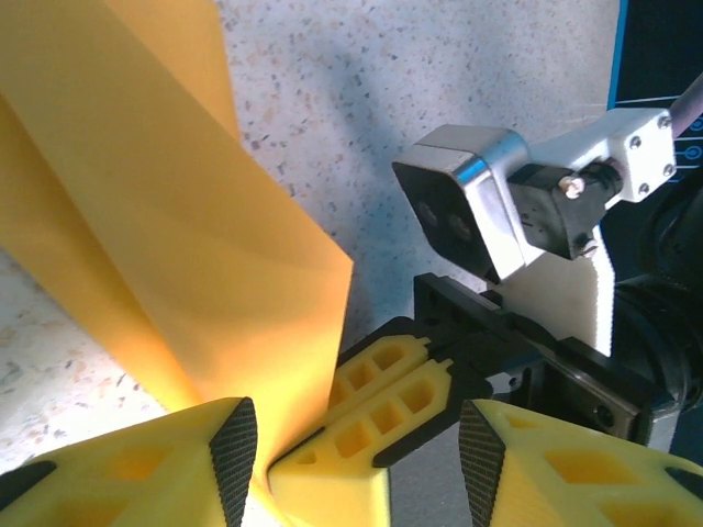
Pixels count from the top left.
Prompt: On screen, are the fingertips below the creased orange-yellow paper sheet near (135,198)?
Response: Yes.

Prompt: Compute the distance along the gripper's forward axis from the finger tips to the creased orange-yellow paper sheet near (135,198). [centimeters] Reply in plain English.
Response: Only counting the approach direction, the creased orange-yellow paper sheet near (135,198) is forward of the fingertip plane by 2.7 cm.

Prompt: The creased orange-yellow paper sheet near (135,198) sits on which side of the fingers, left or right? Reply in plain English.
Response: Relative to my fingers, the creased orange-yellow paper sheet near (135,198) is on my left.

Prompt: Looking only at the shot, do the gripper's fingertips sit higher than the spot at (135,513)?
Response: Yes.

